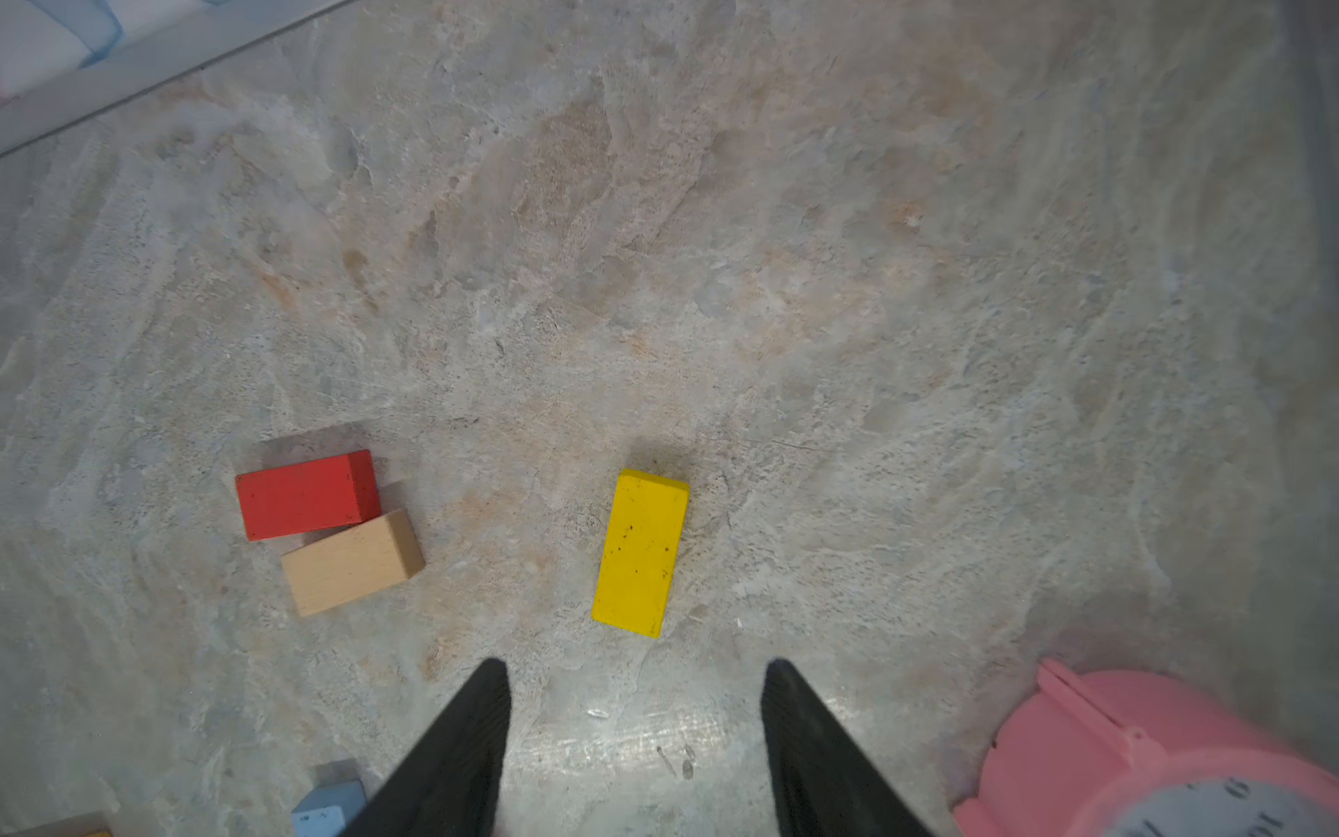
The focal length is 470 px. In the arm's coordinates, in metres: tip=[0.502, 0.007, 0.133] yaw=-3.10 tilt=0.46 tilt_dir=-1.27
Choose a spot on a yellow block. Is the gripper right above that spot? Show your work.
Yellow block: at (648, 513)
Where the gripper would land: (674, 546)
Gap right in the picture ≈ -0.010 m
Gap up in the picture ≈ 0.012 m
Picture right, in the arm's axes = (cos(yaw), sin(yaw)) = (cos(-3.10), sin(-3.10)) = (-0.999, -0.042)
Picture up, in the arm's axes = (-sin(yaw), cos(yaw)) = (0.042, -0.999)
Move = gap right · picture right + gap up · picture up = -0.010 · (-0.999, -0.042) + 0.012 · (0.042, -0.999) = (0.010, -0.012) m
Goal = tip + move = (0.502, 0.007) + (0.010, -0.012) = (0.512, -0.005) m
Length of the move = √(0.010² + (-0.012)²) = 0.016 m
Lined up (within 0.02 m)? 0.016 < 0.02, so yes
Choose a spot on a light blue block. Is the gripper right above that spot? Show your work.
Light blue block: at (337, 797)
Where the gripper would land: (674, 546)
Gap right in the picture ≈ -0.164 m
Gap up in the picture ≈ -0.125 m
Picture right, in the arm's axes = (cos(yaw), sin(yaw)) = (cos(-3.10), sin(-3.10)) = (-0.999, -0.042)
Picture up, in the arm's axes = (-sin(yaw), cos(yaw)) = (0.042, -0.999)
Move = gap right · picture right + gap up · picture up = -0.164 · (-0.999, -0.042) + (-0.125) · (0.042, -0.999) = (0.159, 0.132) m
Goal = tip + move = (0.502, 0.007) + (0.159, 0.132) = (0.661, 0.139) m
Length of the move = √(0.159² + 0.132²) = 0.207 m
Lined up (within 0.02 m)? 0.207 ≥ 0.02, so no
